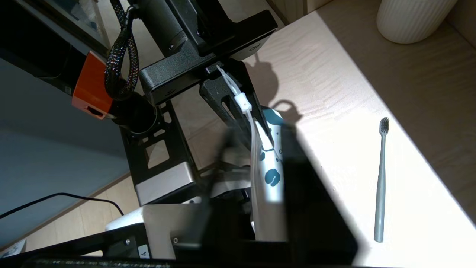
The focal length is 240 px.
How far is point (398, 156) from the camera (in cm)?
34.9
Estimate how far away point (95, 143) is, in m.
1.05
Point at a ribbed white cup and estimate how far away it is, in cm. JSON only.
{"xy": [409, 18], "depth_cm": 34.9}
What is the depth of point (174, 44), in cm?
16.6
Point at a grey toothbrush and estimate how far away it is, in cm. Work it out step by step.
Pixel: (380, 178)
Edge pixels: (378, 242), (384, 117)
Span in pixels = √((384 − 378)² + (242 − 117)²) = 125 px
Real span ≈ 17.9 cm
Depth = focal length × real span / span in pixels = 240 × 17.9 / 125 = 34.4 cm
